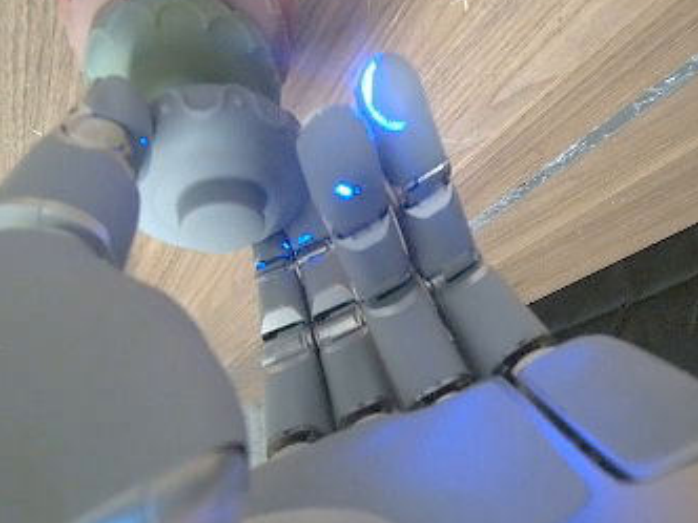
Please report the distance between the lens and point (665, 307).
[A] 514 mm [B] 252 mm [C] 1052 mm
[A]
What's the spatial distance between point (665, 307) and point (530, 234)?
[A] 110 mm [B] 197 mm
[B]
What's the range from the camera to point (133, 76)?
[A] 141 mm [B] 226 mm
[A]
